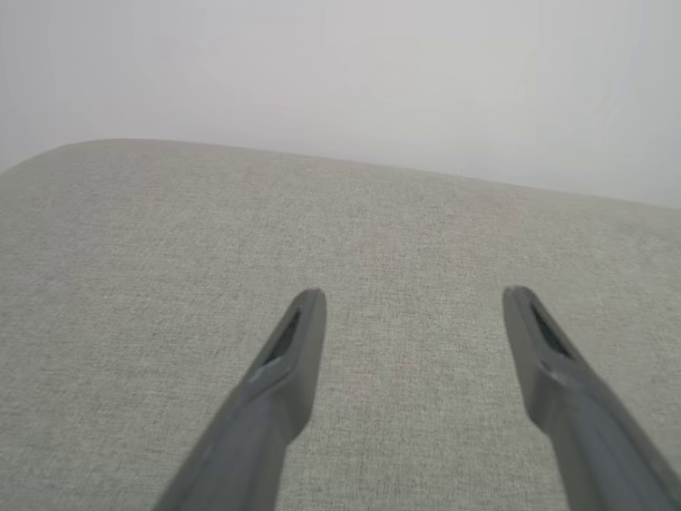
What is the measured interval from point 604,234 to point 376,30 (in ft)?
1.186

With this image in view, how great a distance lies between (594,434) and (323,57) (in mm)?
571

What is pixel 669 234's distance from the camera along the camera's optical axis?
368 millimetres

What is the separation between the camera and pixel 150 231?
1.110ft

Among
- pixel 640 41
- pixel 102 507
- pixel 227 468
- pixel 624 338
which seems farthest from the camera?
pixel 640 41

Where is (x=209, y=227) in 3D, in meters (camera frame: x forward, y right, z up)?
(0.344, -0.093, 0.021)

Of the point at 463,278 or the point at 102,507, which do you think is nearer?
the point at 102,507

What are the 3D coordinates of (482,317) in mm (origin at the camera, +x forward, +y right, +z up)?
(267, 86, -38)

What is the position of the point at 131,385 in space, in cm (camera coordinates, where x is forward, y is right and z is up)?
(23.3, -9.8, -6.1)

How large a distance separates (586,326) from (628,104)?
0.445 meters

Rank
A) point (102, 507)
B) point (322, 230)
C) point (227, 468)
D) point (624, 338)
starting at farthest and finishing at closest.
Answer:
point (322, 230), point (624, 338), point (102, 507), point (227, 468)

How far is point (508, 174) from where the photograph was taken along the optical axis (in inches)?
24.43

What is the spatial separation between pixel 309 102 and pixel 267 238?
1.064ft

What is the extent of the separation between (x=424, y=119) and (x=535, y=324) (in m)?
0.546

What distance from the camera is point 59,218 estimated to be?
0.357 metres

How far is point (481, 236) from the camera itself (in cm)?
34.3

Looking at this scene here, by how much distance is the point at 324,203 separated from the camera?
1.239ft

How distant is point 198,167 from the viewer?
17.20 inches

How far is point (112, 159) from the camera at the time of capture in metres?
0.448

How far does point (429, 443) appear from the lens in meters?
0.206

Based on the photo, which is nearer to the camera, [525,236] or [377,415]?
[377,415]

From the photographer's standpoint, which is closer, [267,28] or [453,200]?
[453,200]

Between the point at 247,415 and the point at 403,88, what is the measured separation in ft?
1.839
